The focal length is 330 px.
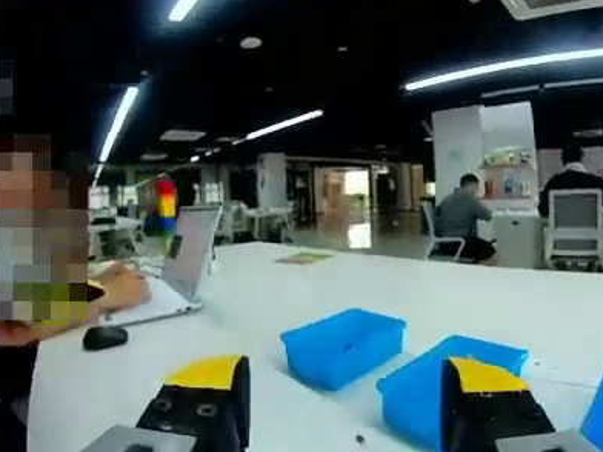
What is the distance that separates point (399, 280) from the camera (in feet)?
2.967

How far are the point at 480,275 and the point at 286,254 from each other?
0.825m

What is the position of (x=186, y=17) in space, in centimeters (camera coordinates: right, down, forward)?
(-108.0, -179.9, 231.7)

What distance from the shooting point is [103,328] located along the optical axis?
1.785ft

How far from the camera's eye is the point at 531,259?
247.3 cm

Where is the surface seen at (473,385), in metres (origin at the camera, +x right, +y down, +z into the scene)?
(0.049, 0.049, 0.079)

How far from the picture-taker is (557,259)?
191.6cm

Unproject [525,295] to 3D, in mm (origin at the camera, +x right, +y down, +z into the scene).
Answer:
(517, 174, 619)

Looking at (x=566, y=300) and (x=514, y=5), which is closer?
(x=566, y=300)

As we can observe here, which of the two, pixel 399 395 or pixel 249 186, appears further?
pixel 249 186

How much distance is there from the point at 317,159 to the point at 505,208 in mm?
2949

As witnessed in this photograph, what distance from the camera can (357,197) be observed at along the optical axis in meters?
4.960

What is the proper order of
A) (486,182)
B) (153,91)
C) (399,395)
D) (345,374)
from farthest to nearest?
(153,91)
(486,182)
(345,374)
(399,395)

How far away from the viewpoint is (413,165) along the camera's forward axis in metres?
4.837

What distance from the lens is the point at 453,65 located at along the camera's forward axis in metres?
3.284

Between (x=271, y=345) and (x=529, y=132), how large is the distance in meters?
4.005

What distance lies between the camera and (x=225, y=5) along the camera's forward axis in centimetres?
230.6

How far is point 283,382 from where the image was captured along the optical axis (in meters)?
0.427

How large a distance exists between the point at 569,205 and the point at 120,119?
598.7cm

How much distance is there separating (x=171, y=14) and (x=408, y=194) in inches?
160.96

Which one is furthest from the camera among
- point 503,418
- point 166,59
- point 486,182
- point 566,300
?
point 486,182

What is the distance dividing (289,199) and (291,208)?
151 mm

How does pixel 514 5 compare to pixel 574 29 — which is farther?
pixel 574 29
